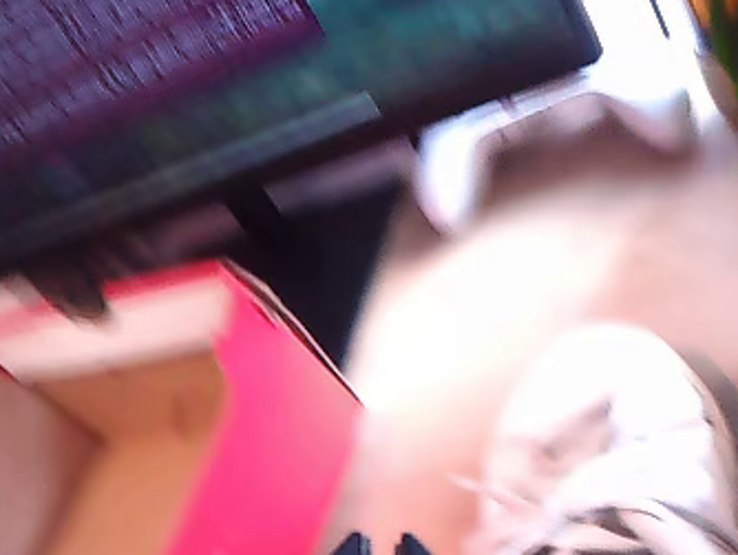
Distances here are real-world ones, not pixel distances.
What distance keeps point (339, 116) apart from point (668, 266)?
16.3 centimetres

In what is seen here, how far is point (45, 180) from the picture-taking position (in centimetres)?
52.8

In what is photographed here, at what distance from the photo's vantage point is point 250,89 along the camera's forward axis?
0.457m

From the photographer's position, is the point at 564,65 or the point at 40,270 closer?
the point at 564,65

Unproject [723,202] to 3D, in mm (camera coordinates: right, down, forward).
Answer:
(162, -34, 466)

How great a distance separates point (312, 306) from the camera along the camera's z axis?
22.70 inches

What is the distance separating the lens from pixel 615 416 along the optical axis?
335mm

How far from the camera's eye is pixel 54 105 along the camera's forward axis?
0.493 m

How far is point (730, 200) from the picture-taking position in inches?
18.32

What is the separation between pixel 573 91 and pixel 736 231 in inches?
5.12

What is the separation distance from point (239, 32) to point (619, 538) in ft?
0.896

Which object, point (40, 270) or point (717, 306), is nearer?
point (717, 306)

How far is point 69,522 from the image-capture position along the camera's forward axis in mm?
568

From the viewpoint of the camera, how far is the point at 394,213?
60.9cm

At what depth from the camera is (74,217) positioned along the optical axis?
54.2cm

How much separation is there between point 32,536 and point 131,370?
0.120 m

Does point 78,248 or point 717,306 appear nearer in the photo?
point 717,306

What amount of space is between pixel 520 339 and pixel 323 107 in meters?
0.141

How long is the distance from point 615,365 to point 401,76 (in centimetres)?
15.4

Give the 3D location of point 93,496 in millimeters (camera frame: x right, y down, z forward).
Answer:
(-159, 127, 574)

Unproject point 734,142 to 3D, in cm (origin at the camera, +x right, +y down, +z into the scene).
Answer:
(17.5, -6.4, 49.1)
